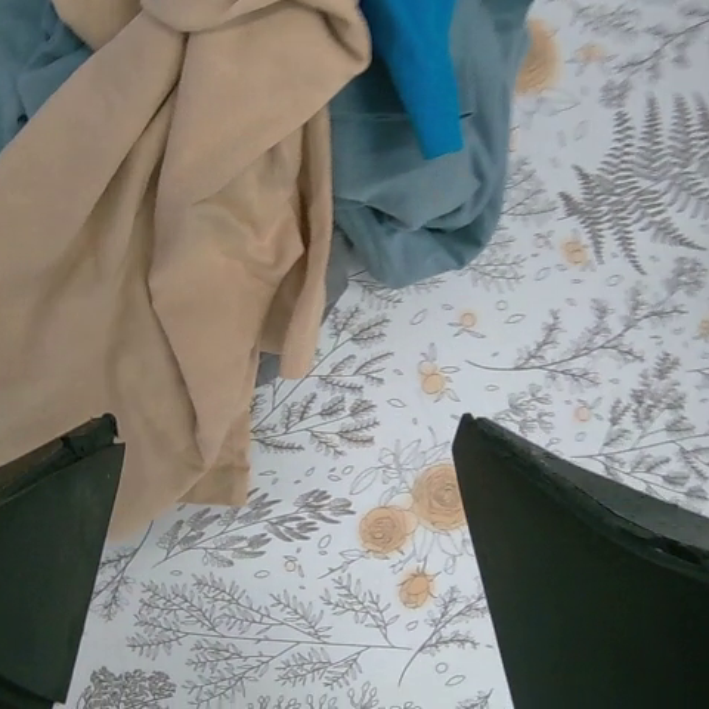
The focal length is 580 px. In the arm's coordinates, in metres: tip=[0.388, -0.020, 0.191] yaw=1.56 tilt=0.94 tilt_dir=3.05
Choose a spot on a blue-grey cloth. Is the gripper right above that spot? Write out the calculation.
Blue-grey cloth: pixel (417, 217)
Spot straight below the gripper: (257, 410)
Offset right in the picture ≈ 0.064 m
Offset up in the picture ≈ 0.085 m
Picture right, in the arm's axes = (cos(yaw), sin(yaw)) = (cos(1.56), sin(1.56)) = (0.011, 1.000)
Picture up, in the arm's axes = (-sin(yaw), cos(yaw)) = (-1.000, 0.011)
Move = offset right × picture right + offset up × picture up = 0.064 × (0.011, 1.000) + 0.085 × (-1.000, 0.011) = (-0.084, 0.065) m
Target = tip + move = (0.388, -0.020) + (-0.084, 0.065) = (0.304, 0.045) m
Distance to move = √((-0.084)² + 0.065²) = 0.106 m
Lined up (within 0.02 m)? 0.106 ≥ 0.02, so no
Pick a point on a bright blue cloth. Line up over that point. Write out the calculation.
Bright blue cloth: pixel (406, 28)
Spot straight below the gripper: (257, 410)
Offset right in the picture ≈ 0.043 m
Offset up in the picture ≈ 0.132 m
Picture right, in the arm's axes = (cos(yaw), sin(yaw)) = (cos(1.56), sin(1.56)) = (0.011, 1.000)
Picture up, in the arm's axes = (-sin(yaw), cos(yaw)) = (-1.000, 0.011)
Move = offset right × picture right + offset up × picture up = 0.043 × (0.011, 1.000) + 0.132 × (-1.000, 0.011) = (-0.132, 0.044) m
Target = tip + move = (0.388, -0.020) + (-0.132, 0.044) = (0.256, 0.024) m
Distance to move = √((-0.132)² + 0.044²) = 0.139 m
Lined up to begin with (within 0.02 m)? 0.139 ≥ 0.02, so no
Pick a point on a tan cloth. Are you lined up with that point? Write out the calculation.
Tan cloth: pixel (108, 269)
Spot straight below the gripper: (257, 410)
Offset right in the picture ≈ -0.064 m
Offset up in the picture ≈ 0.057 m
Picture right, in the arm's axes = (cos(yaw), sin(yaw)) = (cos(1.56), sin(1.56)) = (0.011, 1.000)
Picture up, in the arm's axes = (-sin(yaw), cos(yaw)) = (-1.000, 0.011)
Move = offset right × picture right + offset up × picture up = -0.064 × (0.011, 1.000) + 0.057 × (-1.000, 0.011) = (-0.058, -0.063) m
Target = tip + move = (0.388, -0.020) + (-0.058, -0.063) = (0.330, -0.083) m
Distance to move = √((-0.058)² + (-0.063)²) = 0.086 m
Lined up (within 0.02 m)? 0.086 ≥ 0.02, so no
